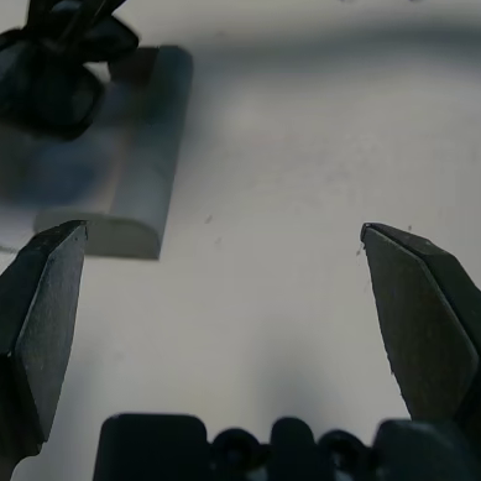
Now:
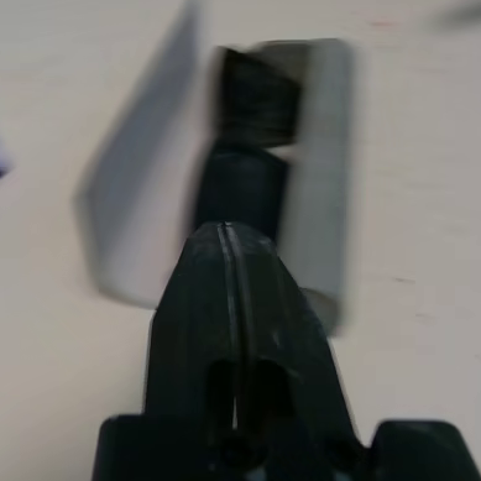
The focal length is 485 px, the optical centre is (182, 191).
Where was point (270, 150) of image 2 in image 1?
[118, 127]
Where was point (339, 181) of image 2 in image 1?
[164, 148]
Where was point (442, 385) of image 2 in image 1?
[226, 281]
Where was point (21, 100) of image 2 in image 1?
out of view
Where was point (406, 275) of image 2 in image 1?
[212, 214]
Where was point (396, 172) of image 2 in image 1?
[216, 145]
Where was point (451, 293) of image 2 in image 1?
[241, 224]
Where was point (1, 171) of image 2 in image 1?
out of view
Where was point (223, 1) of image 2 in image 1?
hidden
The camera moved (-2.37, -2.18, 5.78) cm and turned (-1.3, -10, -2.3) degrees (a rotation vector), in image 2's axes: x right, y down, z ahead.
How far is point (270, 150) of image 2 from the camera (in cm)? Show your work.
In image 1: (118, 127)
Lens distortion: small
Without the rotation = (118, 127) rotated by (1.3, 10, 2.3) degrees = (206, 115)
Parallax in x = 206 - 270 = -64 px
Pixels from centre = 206 - 182 = 24 px
Depth = (focal length * move right - pixels from centre * move ahead) / parallax = (485 * (-2.37) - 24 * 5.78) / (-64) = (-1149.45 - 138.72) / (-64) = -1288.17 / (-64) = 20.1 cm
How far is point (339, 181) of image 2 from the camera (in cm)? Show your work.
In image 1: (164, 148)
Lens distortion: small
Without the rotation = (164, 148) rotated by (1.3, 10, 2.3) degrees = (251, 137)
Parallax in x = 251 - 339 = -88 px
Pixels from centre = 251 - 182 = 69 px
Depth = (focal length * move right - pixels from centre * move ahead) / parallax = (485 * (-2.37) - 69 * 5.78) / (-88) = (-1149.45 - 398.82) / (-88) = -1548.27 / (-88) = 17.6 cm
